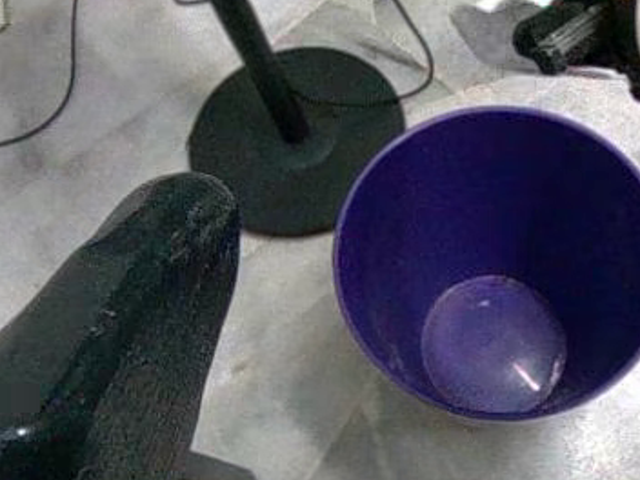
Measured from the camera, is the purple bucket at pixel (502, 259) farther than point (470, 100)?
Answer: no
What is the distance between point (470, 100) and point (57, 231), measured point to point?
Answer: 54.7 cm
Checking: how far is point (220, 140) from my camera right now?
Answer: 96.1 cm
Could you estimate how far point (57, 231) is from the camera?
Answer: 98.0 cm
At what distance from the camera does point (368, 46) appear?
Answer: 99.6 cm
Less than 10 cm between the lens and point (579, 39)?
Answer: no
